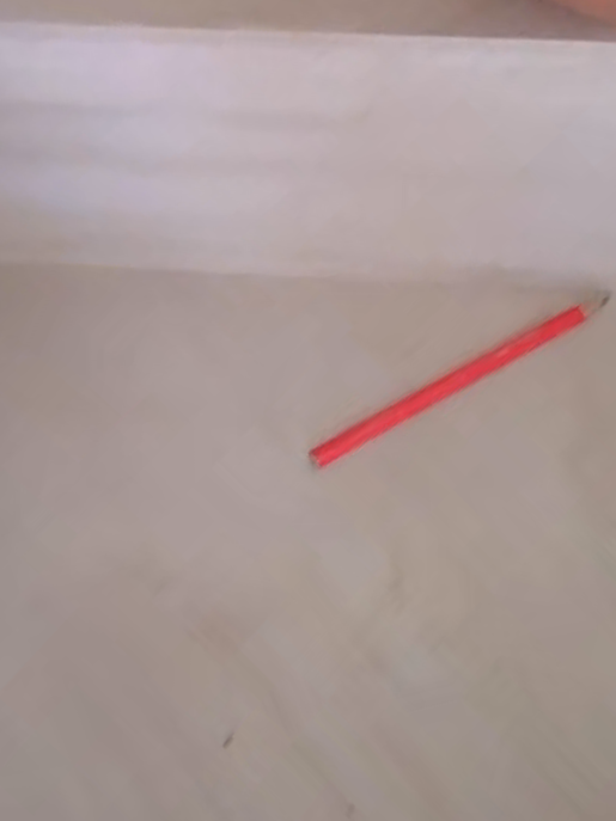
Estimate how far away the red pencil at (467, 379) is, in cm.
43.7
